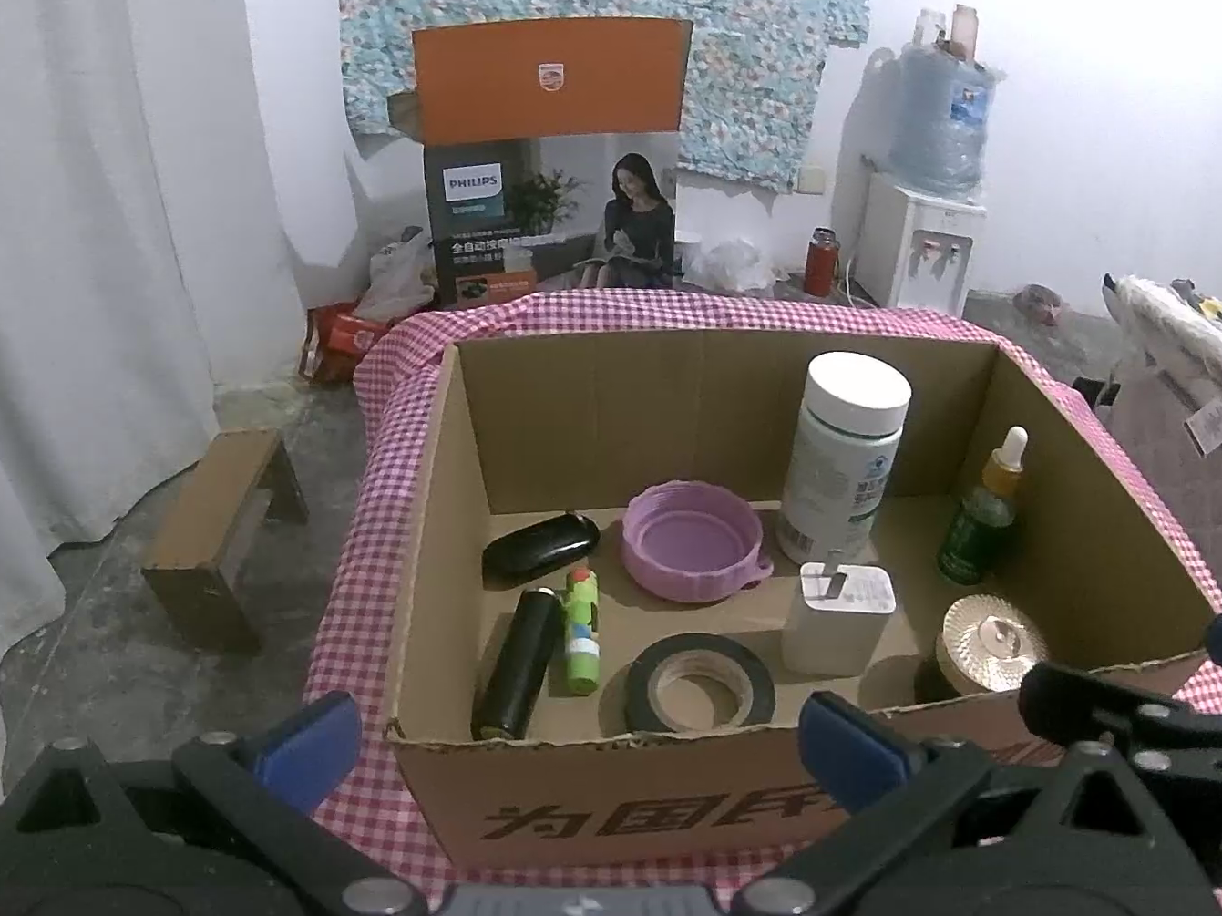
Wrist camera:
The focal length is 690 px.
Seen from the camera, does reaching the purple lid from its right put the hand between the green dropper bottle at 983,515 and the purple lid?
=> yes
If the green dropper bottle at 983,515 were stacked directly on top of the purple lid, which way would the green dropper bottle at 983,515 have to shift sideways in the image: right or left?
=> left
